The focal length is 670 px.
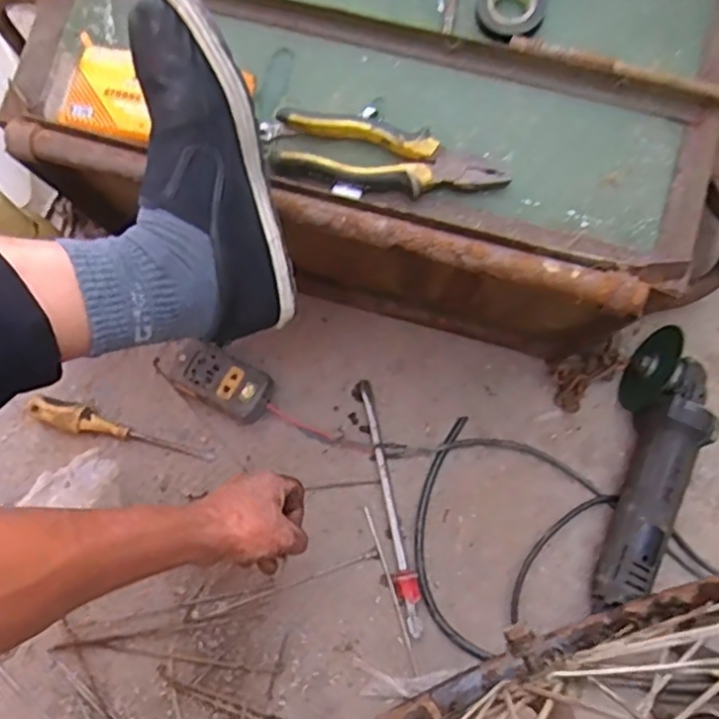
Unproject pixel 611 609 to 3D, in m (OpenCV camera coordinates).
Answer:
(0.247, 0.245, 0.654)

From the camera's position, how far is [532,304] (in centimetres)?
66.9

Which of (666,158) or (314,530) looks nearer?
(666,158)

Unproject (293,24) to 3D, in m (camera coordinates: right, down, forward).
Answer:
(-0.058, -0.295, 0.588)

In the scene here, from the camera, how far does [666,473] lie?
0.69 m

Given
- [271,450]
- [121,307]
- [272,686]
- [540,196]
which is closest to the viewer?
[121,307]

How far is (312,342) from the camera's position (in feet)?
2.67

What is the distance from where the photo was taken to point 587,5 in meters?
0.58

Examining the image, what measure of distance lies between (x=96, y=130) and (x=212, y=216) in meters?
0.18

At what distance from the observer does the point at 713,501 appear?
2.447ft

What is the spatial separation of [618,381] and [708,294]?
0.497 ft

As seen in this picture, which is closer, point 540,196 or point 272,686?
point 540,196

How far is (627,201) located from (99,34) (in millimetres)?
495

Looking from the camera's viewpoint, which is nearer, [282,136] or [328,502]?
[282,136]

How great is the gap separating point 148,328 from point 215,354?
296 mm

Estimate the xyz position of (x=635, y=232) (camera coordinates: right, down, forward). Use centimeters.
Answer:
(22.6, -10.4, 54.7)

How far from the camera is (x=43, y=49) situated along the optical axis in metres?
0.61

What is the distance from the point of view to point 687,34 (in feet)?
1.89

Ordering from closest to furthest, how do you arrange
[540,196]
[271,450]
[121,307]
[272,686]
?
[121,307]
[540,196]
[272,686]
[271,450]

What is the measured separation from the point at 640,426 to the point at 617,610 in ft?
0.67

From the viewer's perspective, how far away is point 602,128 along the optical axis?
56.0 centimetres

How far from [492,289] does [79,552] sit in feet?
1.44

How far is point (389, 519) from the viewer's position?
2.394ft
